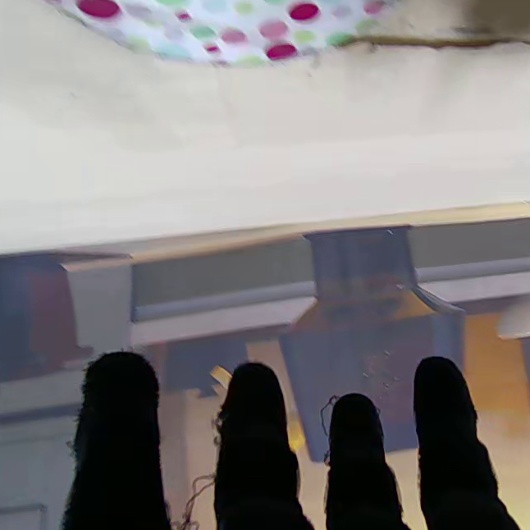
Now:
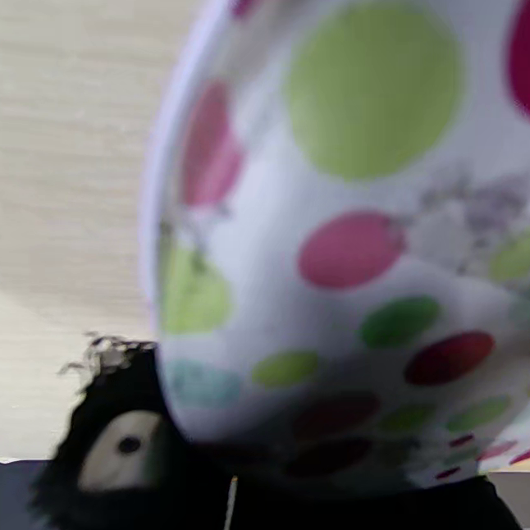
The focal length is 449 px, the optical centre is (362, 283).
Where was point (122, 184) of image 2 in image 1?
out of view
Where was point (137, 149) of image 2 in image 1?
out of view
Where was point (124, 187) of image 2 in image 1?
out of view
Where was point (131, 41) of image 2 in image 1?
out of view
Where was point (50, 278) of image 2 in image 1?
out of view
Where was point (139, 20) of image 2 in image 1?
out of view
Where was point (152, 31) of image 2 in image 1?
out of view
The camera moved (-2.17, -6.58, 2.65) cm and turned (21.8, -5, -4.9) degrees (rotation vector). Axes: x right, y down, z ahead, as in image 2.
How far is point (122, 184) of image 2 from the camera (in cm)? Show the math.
In image 1: out of view, so can't triangulate
Depth by eye: about 8.9 cm
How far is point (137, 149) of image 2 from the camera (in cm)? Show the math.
In image 1: out of view, so can't triangulate
Depth by eye: about 8.1 cm
